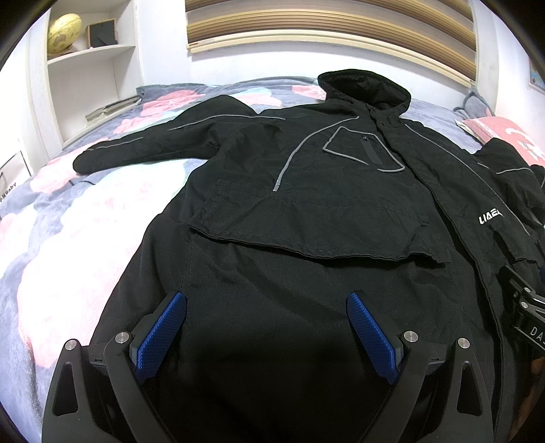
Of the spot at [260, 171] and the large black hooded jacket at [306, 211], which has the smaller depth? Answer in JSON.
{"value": "large black hooded jacket at [306, 211]"}
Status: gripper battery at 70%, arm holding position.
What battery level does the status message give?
The status message gives a battery level of 70%.
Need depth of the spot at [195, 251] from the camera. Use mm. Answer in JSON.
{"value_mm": 109}
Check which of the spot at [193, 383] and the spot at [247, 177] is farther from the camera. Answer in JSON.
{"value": "spot at [247, 177]"}
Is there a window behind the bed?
Yes, there is a window behind the bed.
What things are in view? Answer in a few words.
Black jacket, bed, pillow, shelves, window blind, yellow ball, gripper
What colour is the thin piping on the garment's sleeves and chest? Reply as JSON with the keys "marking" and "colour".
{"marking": "thin piping", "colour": "light grey"}
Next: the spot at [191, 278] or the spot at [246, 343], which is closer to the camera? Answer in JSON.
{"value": "spot at [246, 343]"}
